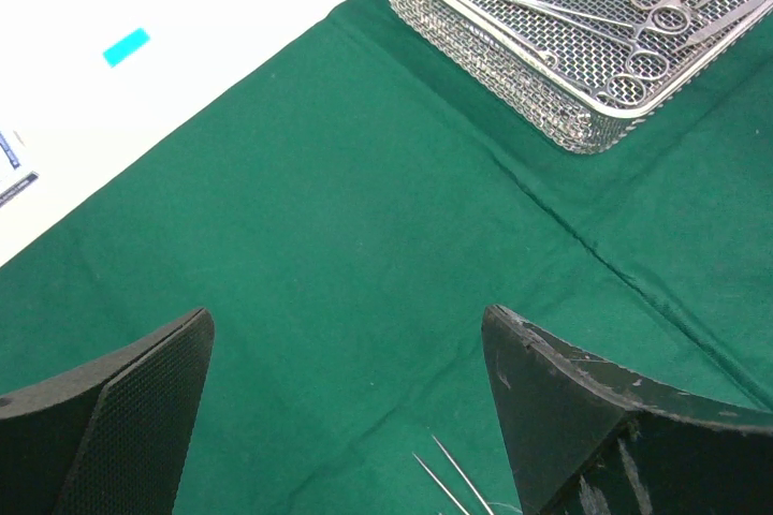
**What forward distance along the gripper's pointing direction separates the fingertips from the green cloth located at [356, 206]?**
Around 18.9 cm to go.

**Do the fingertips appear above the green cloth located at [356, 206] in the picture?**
No.

